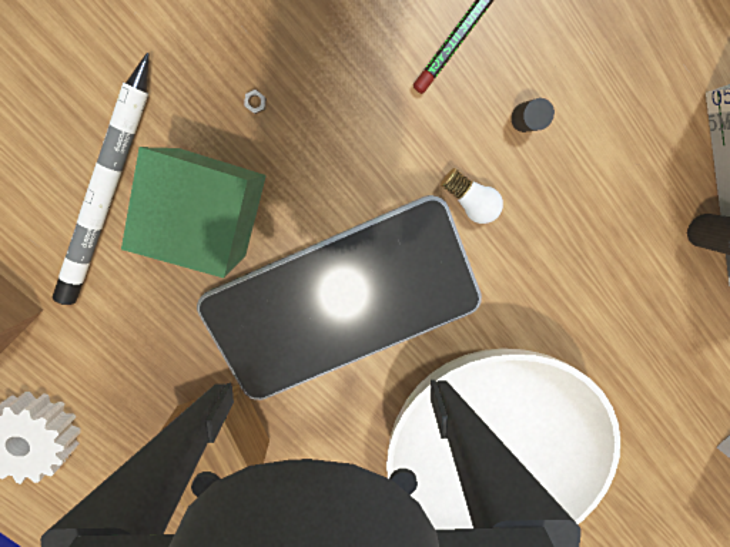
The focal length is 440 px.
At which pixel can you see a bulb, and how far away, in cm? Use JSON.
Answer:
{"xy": [474, 197], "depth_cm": 22.2}

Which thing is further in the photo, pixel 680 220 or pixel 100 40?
pixel 680 220

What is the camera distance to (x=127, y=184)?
0.229m

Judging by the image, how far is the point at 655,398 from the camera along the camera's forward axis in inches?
10.90

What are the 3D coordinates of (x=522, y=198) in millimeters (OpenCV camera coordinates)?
(87, -41, 240)

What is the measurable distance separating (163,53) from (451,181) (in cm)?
15.5

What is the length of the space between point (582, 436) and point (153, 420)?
25.7cm

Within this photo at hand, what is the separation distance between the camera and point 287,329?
245 mm

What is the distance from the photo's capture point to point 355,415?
0.889ft

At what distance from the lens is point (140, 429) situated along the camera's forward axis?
0.267 metres

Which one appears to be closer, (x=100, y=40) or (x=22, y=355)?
(x=100, y=40)

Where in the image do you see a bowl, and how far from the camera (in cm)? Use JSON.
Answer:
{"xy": [525, 418], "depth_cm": 27.2}

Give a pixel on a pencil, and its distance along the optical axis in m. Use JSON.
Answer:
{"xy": [451, 44], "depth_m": 0.211}

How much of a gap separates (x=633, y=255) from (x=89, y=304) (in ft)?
1.021

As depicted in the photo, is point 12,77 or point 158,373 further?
point 158,373

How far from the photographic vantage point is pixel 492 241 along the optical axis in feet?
0.805

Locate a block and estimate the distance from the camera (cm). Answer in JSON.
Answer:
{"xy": [191, 210], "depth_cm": 18.9}

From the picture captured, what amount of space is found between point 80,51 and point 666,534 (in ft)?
1.529

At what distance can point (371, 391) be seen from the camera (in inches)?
10.51

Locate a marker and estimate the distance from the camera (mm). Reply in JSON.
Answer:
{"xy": [103, 184], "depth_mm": 218}

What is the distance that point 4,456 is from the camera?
249mm

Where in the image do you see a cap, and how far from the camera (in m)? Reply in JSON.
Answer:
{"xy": [532, 116], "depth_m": 0.212}

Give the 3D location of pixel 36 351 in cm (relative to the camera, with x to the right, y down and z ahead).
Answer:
(-18.9, 4.5, 25.1)
